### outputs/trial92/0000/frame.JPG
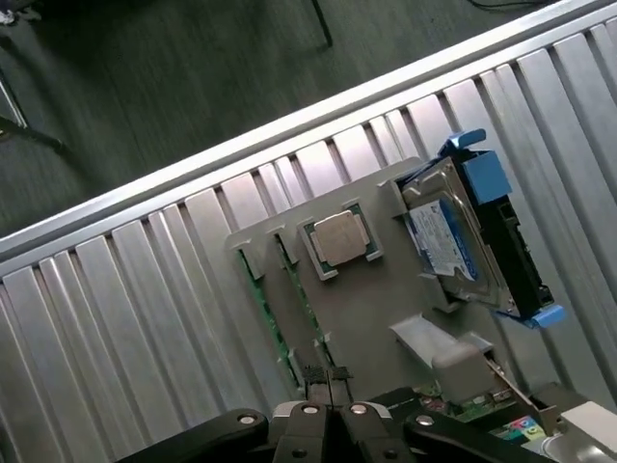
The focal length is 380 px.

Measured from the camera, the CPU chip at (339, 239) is 35cm away.
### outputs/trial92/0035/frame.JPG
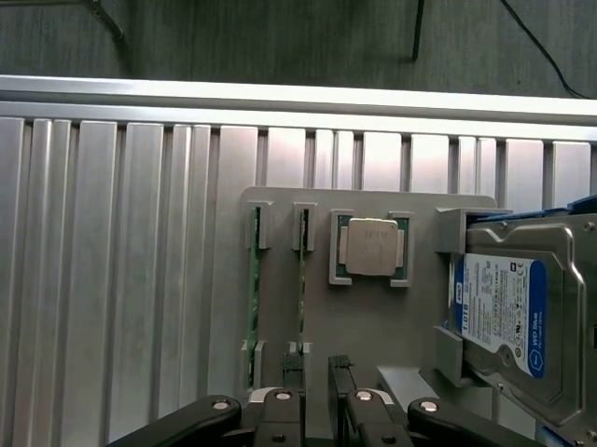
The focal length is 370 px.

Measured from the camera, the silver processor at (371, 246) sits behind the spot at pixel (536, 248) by 10cm.
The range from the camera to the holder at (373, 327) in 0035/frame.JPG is 29cm.
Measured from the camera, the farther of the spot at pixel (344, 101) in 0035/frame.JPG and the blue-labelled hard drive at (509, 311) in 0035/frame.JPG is the spot at pixel (344, 101) in 0035/frame.JPG.
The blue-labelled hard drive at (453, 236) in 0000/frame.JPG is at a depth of 26cm.
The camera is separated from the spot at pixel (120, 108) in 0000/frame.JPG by 125cm.
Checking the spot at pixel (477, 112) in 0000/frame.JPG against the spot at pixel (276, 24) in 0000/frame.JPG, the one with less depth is the spot at pixel (477, 112) in 0000/frame.JPG.
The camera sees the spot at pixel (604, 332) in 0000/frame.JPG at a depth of 37cm.
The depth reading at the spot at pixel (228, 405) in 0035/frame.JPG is 10cm.
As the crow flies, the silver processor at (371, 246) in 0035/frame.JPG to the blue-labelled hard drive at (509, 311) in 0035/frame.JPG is 10cm.
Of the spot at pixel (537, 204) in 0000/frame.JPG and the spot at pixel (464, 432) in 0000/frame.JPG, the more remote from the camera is the spot at pixel (537, 204) in 0000/frame.JPG.
